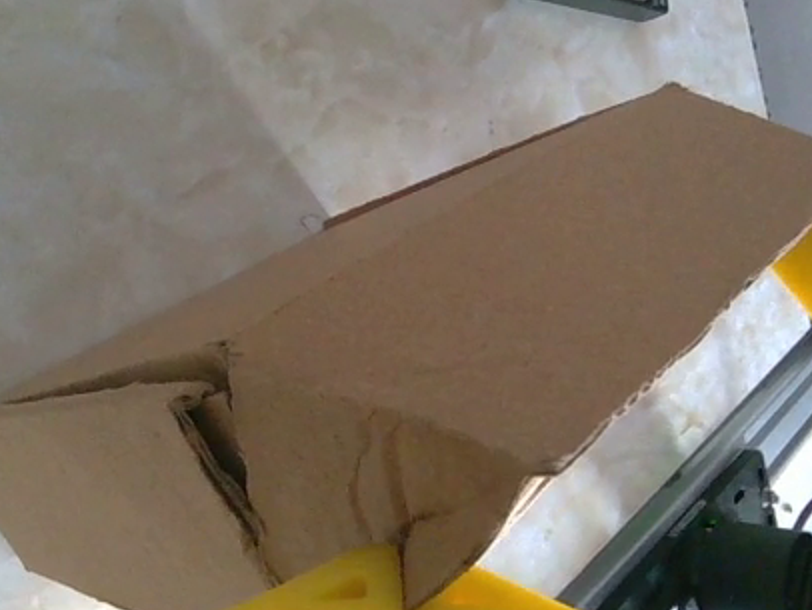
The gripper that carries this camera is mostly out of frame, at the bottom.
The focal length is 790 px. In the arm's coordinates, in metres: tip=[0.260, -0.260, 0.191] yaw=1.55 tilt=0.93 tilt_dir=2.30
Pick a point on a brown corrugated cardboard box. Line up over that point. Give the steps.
Brown corrugated cardboard box: at (381, 385)
Spot straight below the gripper: (219, 546)
Offset right in the image ≈ -0.008 m, after correcting for the viewing angle (in raw pixels, the point is right of the landing spot)
Offset up in the image ≈ 0.025 m
Image right, in the arm's axes = (cos(yaw), sin(yaw)) = (cos(1.55), sin(1.55)) = (0.021, 1.000)
Image up, in the arm's axes = (-sin(yaw), cos(yaw)) = (-1.000, 0.021)
Move = offset right × image right + offset up × image up = -0.008 × (0.021, 1.000) + 0.025 × (-1.000, 0.021) = (-0.025, -0.007) m
Goal = tip + move = (0.260, -0.260) + (-0.025, -0.007) = (0.235, -0.267) m
Length of the move = √((-0.025)² + (-0.007)²) = 0.026 m
Lined up already (within 0.02 m)? 0.026 ≥ 0.02, so no
